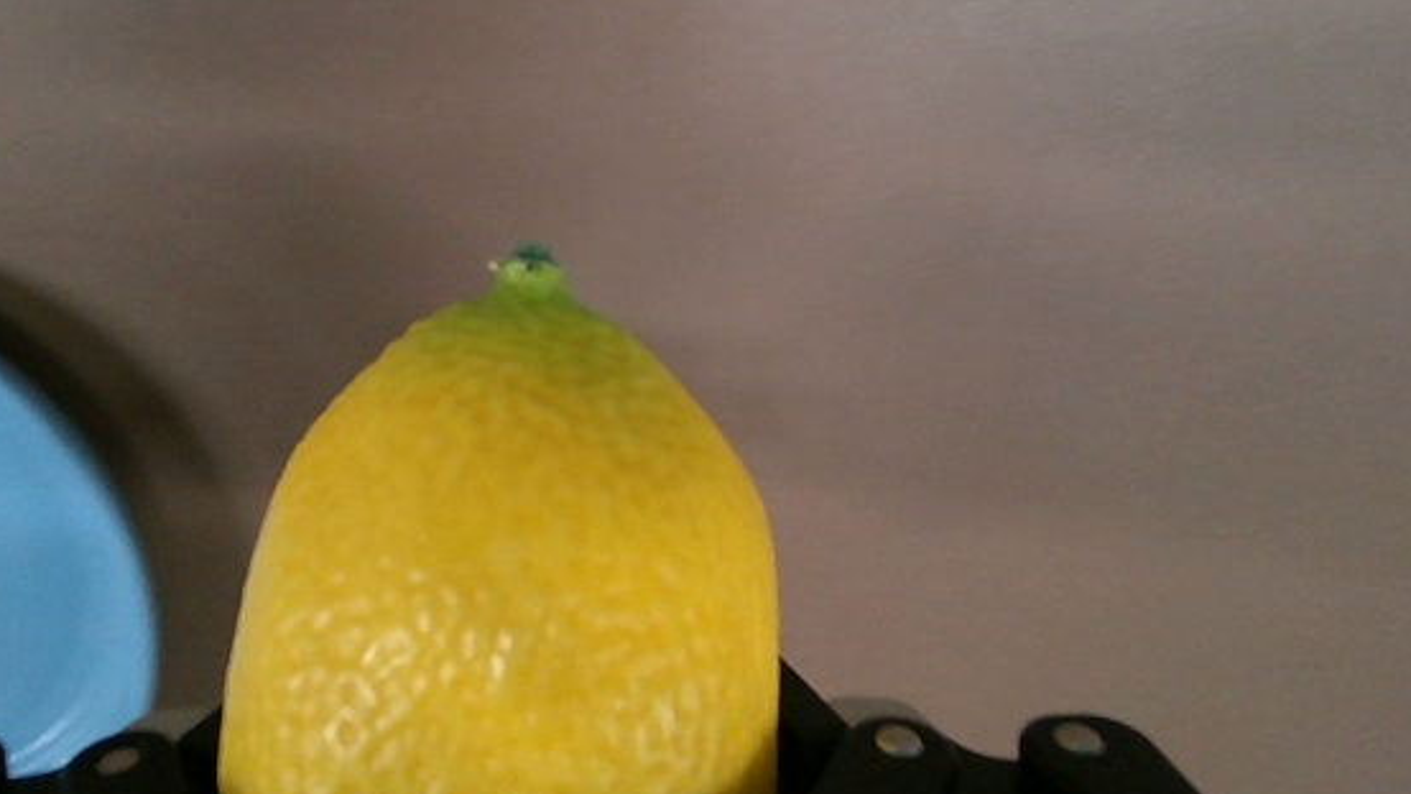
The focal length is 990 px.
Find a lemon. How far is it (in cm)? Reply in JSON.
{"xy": [506, 654], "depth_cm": 8.6}
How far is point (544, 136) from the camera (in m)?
0.243
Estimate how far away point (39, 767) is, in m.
0.103
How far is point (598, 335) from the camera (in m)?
0.110
